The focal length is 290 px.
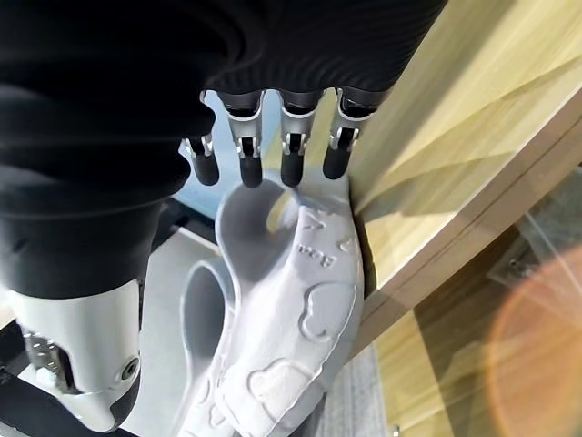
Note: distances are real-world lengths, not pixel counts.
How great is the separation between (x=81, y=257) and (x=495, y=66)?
0.155m

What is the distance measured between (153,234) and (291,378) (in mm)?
84

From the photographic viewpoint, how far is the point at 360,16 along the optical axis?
5.3 centimetres

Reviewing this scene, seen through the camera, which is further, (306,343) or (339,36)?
(306,343)

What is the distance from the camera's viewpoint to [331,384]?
121mm

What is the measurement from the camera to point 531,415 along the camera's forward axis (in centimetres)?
16.1

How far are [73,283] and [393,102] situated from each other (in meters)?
0.196

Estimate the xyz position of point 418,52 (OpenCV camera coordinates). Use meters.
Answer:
(0.086, -0.110, 0.175)

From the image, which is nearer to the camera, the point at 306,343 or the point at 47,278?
the point at 47,278

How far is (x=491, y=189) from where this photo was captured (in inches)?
3.94

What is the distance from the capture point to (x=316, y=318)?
122 millimetres

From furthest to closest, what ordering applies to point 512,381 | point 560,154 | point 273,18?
point 512,381
point 560,154
point 273,18

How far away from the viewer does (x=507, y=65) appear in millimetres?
107

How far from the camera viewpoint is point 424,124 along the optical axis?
14.5cm

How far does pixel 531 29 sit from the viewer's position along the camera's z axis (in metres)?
0.100

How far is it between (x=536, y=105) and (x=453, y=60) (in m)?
0.065

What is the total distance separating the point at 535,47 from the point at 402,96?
0.083 metres

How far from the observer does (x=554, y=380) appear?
15.8 centimetres

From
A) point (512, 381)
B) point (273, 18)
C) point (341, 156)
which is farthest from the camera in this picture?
point (512, 381)

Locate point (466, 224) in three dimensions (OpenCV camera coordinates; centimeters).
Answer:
(7.1, -0.3, 10.9)

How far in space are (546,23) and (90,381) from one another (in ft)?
0.603

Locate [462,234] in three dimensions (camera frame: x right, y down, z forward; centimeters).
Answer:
(7.1, 0.1, 11.1)

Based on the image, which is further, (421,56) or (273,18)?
(421,56)
